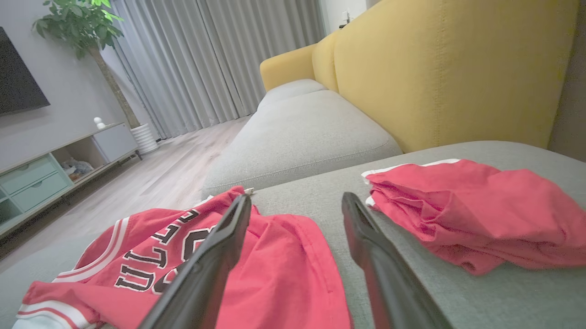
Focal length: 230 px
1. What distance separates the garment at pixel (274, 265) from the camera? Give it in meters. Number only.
0.21
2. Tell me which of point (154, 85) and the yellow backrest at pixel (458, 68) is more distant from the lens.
point (154, 85)
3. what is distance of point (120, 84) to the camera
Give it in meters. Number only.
3.08
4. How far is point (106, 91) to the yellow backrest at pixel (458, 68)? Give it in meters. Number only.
3.79
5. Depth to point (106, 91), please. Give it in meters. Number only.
2.86
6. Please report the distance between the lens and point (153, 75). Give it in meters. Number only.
3.28
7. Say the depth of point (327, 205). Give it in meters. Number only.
0.31
